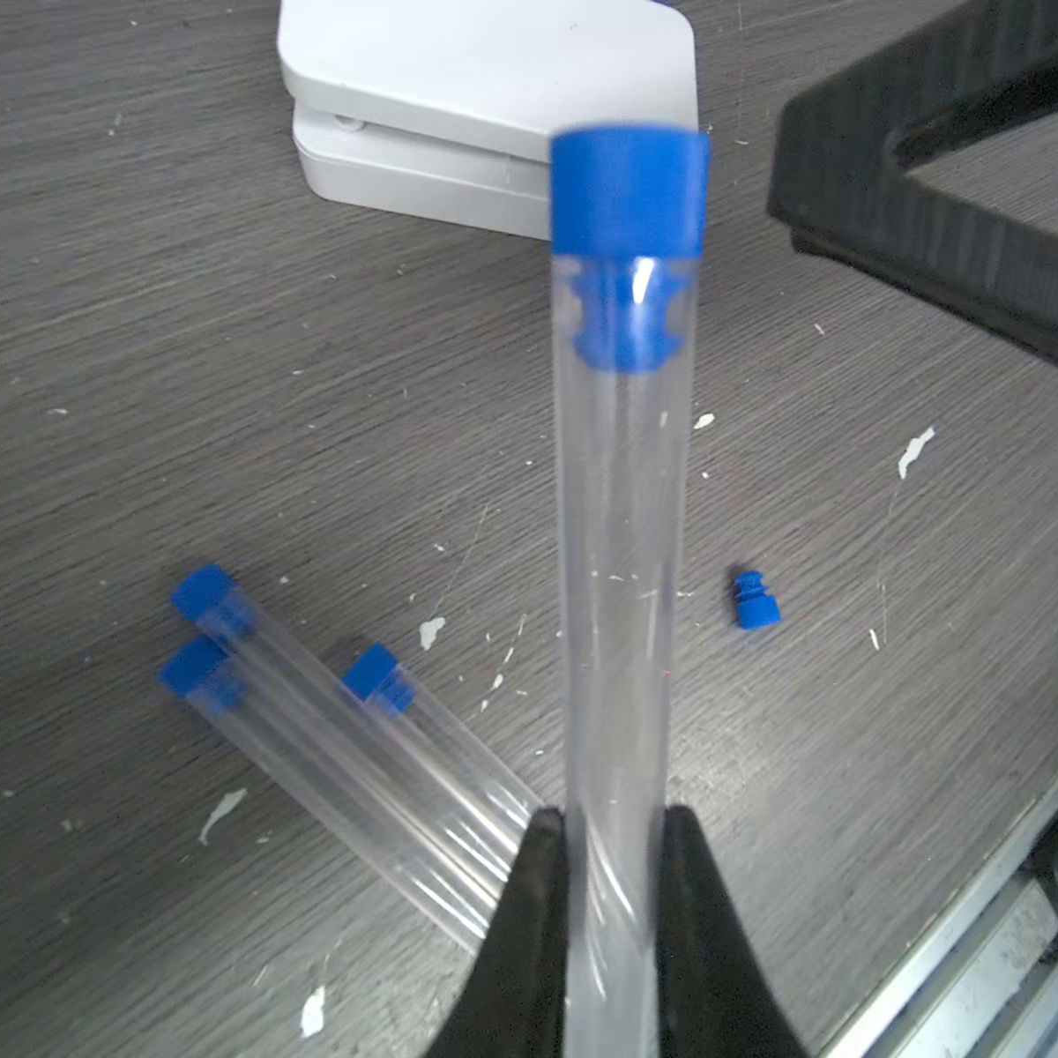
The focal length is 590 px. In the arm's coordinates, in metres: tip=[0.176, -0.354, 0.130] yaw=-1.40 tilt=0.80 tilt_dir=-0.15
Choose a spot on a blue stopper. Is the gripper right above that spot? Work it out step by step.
Blue stopper: pixel (195, 674)
Where the gripper would land: (595, 848)
Gap right in the image ≈ -0.087 m
Gap up in the image ≈ 0.028 m
Image right, in the arm's axes = (cos(yaw), sin(yaw)) = (cos(-1.40), sin(-1.40)) = (0.170, -0.985)
Image up, in the arm's axes = (-sin(yaw), cos(yaw)) = (0.985, 0.170)
Move = gap right × image right + gap up × image up = -0.087 × (0.170, -0.985) + 0.028 × (0.985, 0.170) = (0.013, 0.090) m
New position = tip + move = (0.176, -0.354) + (0.013, 0.090) = (0.189, -0.264) m
Distance to move = √(0.013² + 0.090²) = 0.091 m
Lined up (within 0.02 m)? 0.091 ≥ 0.02, so no
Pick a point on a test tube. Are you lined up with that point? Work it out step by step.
Test tube: pixel (629, 174)
Where the gripper would land: (595, 848)
Gap right in the image ≈ -0.013 m (as if seen from straight overhead; perspective puts the point's pixel right of the landing spot)
Gap up in the image ≈ 0.070 m
Image right, in the arm's axes = (cos(yaw), sin(yaw)) = (cos(-1.40), sin(-1.40)) = (0.170, -0.985)
Image up, in the arm's axes = (-sin(yaw), cos(yaw)) = (0.985, 0.170)
Move = gap right × image right + gap up × image up = -0.013 × (0.170, -0.985) + 0.070 × (0.985, 0.170) = (0.067, 0.025) m
New position = tip + move = (0.176, -0.354) + (0.067, 0.025) = (0.243, -0.329) m
Distance to move = √(0.067² + 0.025²) = 0.072 m
Lined up (within 0.02 m)? 0.072 ≥ 0.02, so no
